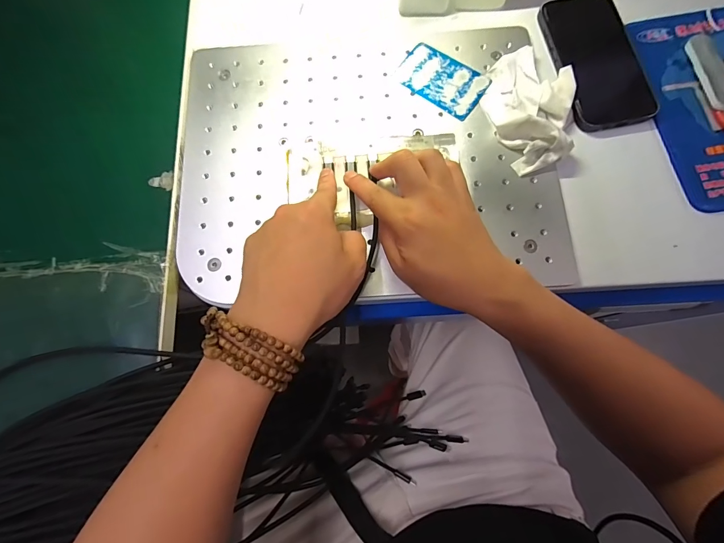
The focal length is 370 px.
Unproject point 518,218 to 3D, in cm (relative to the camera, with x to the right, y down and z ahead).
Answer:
(13.7, -4.7, 32.2)

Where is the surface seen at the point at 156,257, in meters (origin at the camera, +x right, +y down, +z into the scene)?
(-0.178, -0.012, 0.314)

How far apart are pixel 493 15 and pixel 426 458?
1.639 feet

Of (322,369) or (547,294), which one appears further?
(322,369)

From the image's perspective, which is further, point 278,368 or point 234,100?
point 234,100

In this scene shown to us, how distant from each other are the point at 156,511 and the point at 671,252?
1.367 feet

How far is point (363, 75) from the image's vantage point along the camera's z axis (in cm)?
36.0

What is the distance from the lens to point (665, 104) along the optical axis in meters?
0.345

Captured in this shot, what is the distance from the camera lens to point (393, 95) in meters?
0.356

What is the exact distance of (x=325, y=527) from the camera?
0.405 meters

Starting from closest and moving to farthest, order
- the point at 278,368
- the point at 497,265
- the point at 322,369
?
the point at 278,368, the point at 497,265, the point at 322,369

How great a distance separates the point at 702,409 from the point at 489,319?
0.164 meters

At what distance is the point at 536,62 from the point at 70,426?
50.8 centimetres

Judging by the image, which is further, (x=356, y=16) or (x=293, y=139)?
(x=356, y=16)

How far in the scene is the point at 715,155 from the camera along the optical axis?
13.12 inches

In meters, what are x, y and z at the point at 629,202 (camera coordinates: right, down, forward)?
(0.239, -0.062, 0.329)

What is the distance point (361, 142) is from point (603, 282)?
0.242 meters

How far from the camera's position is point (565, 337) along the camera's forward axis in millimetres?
259

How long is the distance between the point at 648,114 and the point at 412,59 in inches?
8.84

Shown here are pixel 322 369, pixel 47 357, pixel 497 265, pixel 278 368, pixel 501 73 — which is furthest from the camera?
pixel 322 369

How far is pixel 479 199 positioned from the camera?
1.079 ft

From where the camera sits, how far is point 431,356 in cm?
52.0

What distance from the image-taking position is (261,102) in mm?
358
